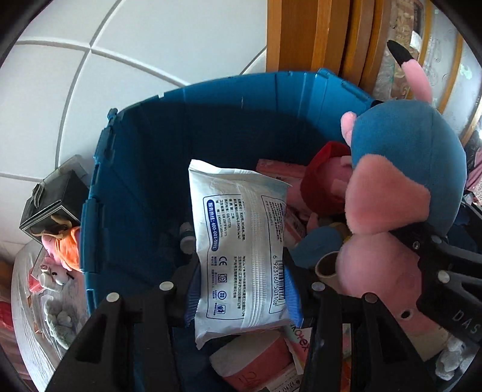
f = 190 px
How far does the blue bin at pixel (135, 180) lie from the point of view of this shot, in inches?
Maybe 8.5 inches.
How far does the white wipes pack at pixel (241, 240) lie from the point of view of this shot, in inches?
Maybe 3.9 inches.
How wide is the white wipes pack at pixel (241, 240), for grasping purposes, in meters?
0.049 meters
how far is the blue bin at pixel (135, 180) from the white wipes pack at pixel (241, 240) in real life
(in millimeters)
Close to 187 millimeters.
